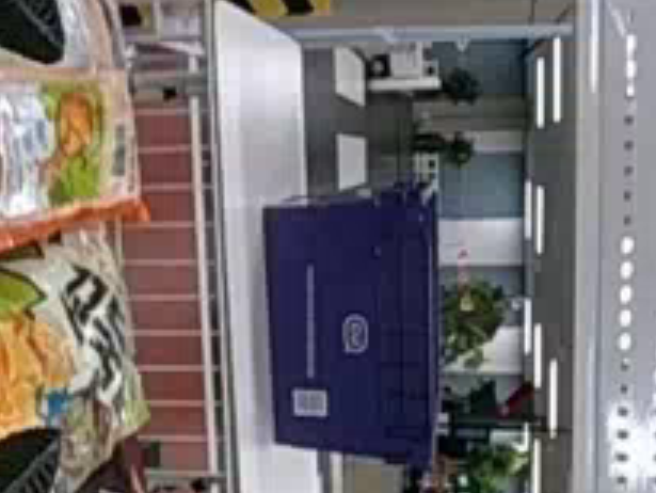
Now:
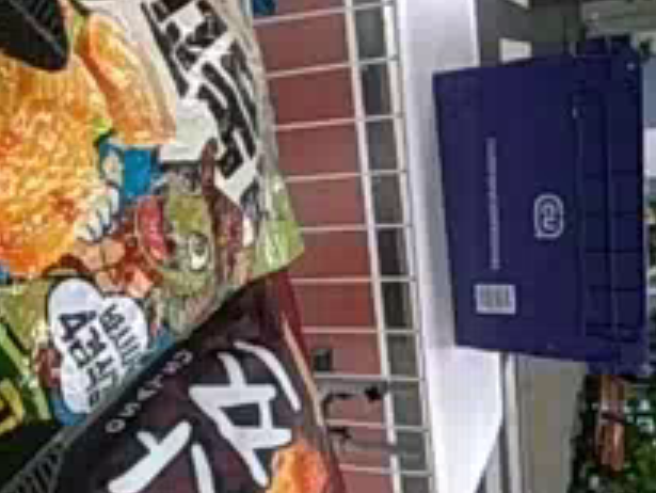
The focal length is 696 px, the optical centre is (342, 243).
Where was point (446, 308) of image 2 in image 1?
[267, 412]
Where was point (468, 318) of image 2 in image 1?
[287, 420]
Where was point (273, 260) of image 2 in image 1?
[128, 429]
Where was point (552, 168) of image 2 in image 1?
[357, 293]
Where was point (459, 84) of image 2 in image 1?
[284, 219]
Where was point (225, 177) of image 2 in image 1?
[104, 391]
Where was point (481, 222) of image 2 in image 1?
[300, 336]
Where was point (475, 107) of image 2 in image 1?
[297, 238]
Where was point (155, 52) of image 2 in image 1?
[66, 322]
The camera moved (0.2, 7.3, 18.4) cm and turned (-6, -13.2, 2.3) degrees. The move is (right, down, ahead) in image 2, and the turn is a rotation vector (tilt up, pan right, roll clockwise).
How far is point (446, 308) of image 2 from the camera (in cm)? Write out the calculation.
Match in image 1: (267, 412)
Lens distortion: small
With the camera's turn undone = (267, 412) rotated by (6, 13.2, -2.3) degrees = (433, 336)
Parallax in y = 336 − 308 = 28 px
Pixels from centre = 336 − 243 = 93 px
Depth = (focal length × move down − pixels from centre × move ahead) ÷ parallax = (696 × 7.3 − 93 × 18.4) ÷ 28 = (5080.8 − 1711.2) ÷ 28 = 3369.6 ÷ 28 = 120.3 cm
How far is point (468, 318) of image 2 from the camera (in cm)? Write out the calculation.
Match in image 1: (287, 420)
Lens distortion: small
With the camera's turn undone = (287, 420) rotated by (6, 13.2, -2.3) degrees = (454, 344)
Parallax in y = 344 − 318 = 26 px
Pixels from centre = 344 − 243 = 101 px
Depth = (focal length × move down − pixels from centre × move ahead) ÷ parallax = (696 × 7.3 − 101 × 18.4) ÷ 26 = (5080.8 − 1858.4) ÷ 26 = 3222.4 ÷ 26 = 123.9 cm
